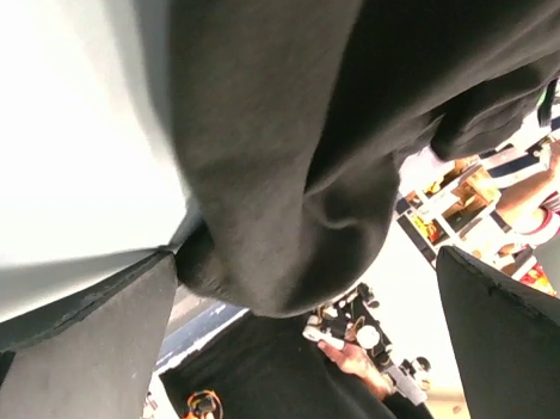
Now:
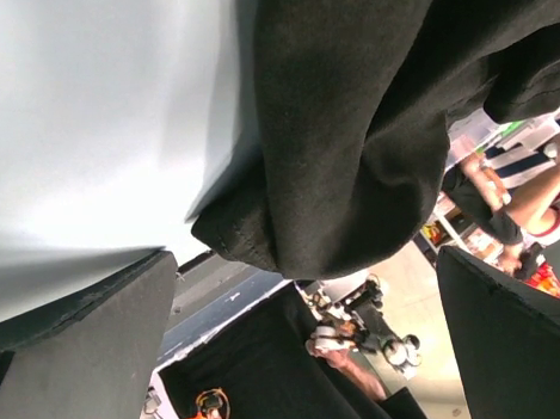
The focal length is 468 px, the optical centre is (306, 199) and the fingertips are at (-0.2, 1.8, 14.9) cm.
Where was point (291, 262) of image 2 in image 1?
[251, 303]
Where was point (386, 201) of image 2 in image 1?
[337, 241]
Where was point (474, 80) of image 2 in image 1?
[416, 125]
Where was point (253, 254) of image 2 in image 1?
[221, 292]
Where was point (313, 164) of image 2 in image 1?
[249, 231]
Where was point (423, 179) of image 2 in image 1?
[369, 219]
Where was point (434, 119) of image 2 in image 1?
[380, 161]
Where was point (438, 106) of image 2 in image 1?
[382, 151]
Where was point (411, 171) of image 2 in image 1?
[357, 213]
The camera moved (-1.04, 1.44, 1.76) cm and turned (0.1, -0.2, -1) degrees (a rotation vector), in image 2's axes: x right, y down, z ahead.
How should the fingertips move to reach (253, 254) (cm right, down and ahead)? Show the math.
Match in image 1: (221, 292)
Lens distortion: small
Corrected for the turn = (221, 292) rotated by (-0.1, 0.2, 1) degrees = (221, 291)
Parallax in y = 291 - 254 = 37 px
Pixels from centre = 291 - 199 = 92 px
Depth = (focal length · move down - pixels from centre · move ahead) / parallax = (468 · 1.44 - 92 · 1.76) / 37 = (673.92 - 161.92) / 37 = 512 / 37 = 13.8 cm
Right of the camera = (x - centre x) · depth / focal length = (253 - 306) · 13.8 / 468 = -1.6 cm
Down from the camera = (y - centre y) · depth / focal length = (254 - 199) · 13.8 / 468 = 1.6 cm
From the fingertips = (right, down, depth) - fingertips = (-1.6, 1.6, 13.8) - (-0.2, 1.8, 14.9) = (-1.4, -0.2, -1.1) cm
Between the fingers? yes
